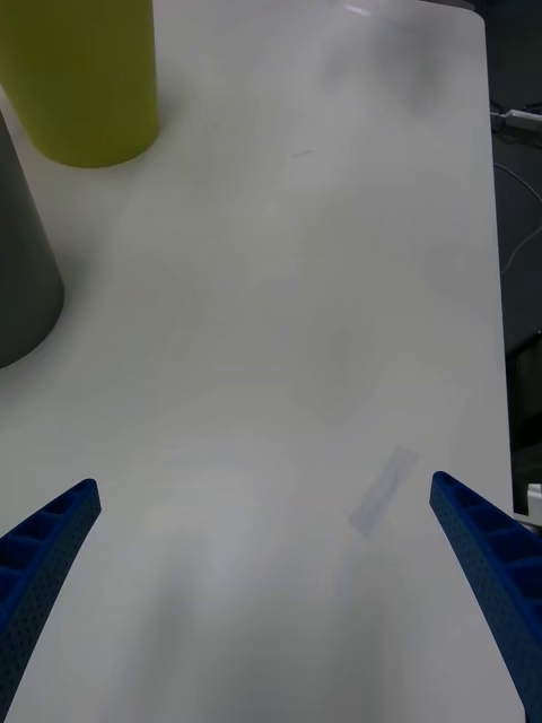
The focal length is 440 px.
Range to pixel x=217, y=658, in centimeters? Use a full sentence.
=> Looking through the camera, pixel x=217, y=658 is about 30.4 cm away.
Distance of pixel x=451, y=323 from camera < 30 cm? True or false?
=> False.
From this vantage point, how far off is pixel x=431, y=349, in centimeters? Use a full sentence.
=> Pixel x=431, y=349 sits 44.1 cm from the camera.
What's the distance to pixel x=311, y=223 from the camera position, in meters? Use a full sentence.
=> The depth of pixel x=311, y=223 is 0.505 m.
